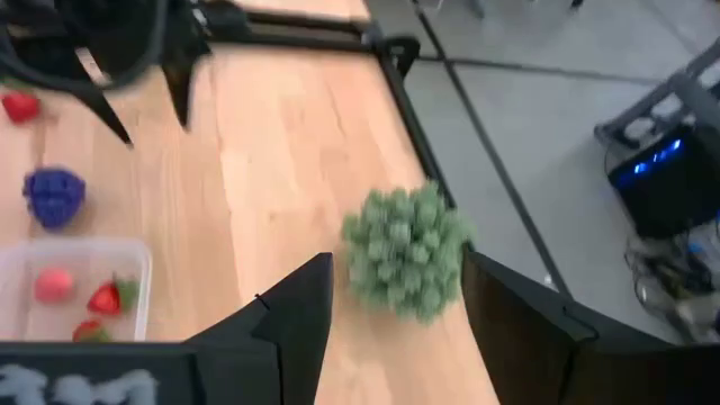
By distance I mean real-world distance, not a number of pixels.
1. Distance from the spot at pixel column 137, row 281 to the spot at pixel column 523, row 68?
2.769 metres
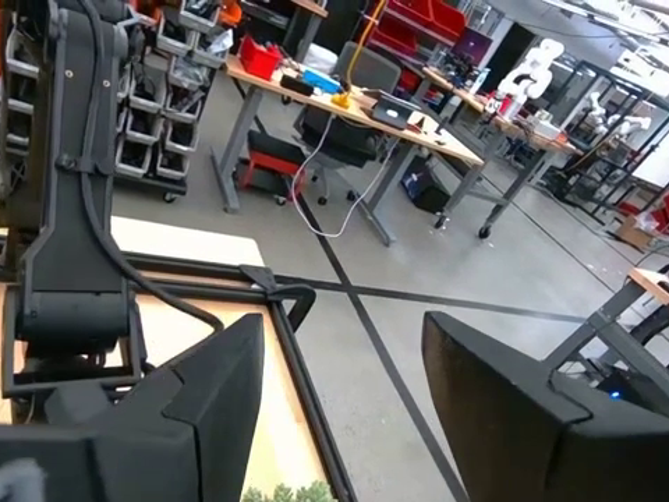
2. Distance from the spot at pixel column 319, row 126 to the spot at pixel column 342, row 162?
0.323 metres
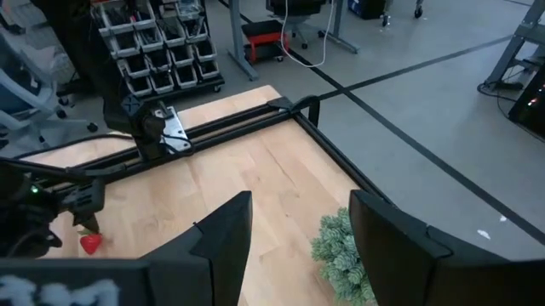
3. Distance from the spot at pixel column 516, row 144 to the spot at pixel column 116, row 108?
2.347 metres
